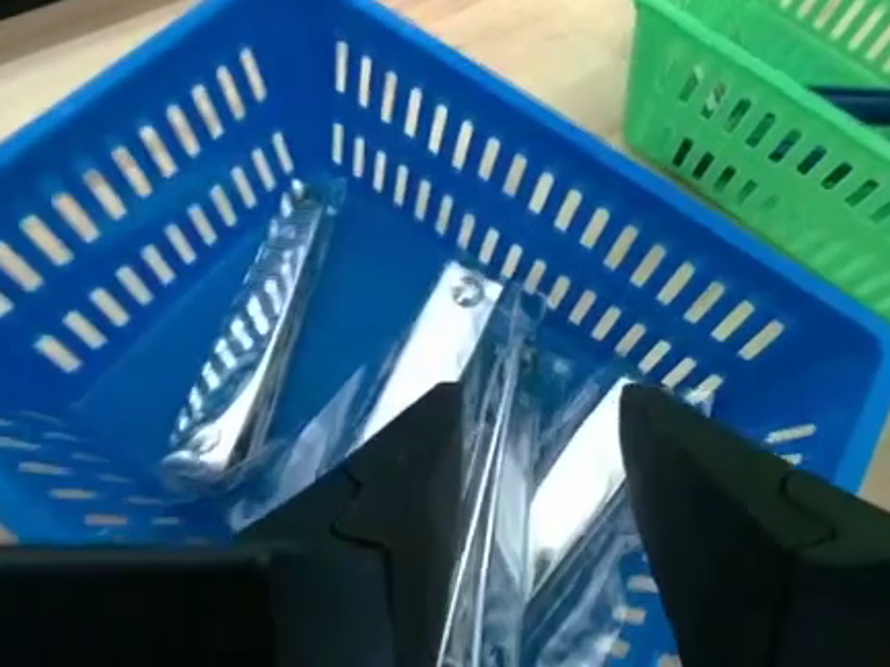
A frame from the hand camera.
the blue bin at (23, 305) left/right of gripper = Left.
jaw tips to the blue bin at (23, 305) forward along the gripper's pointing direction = 2.5 cm.
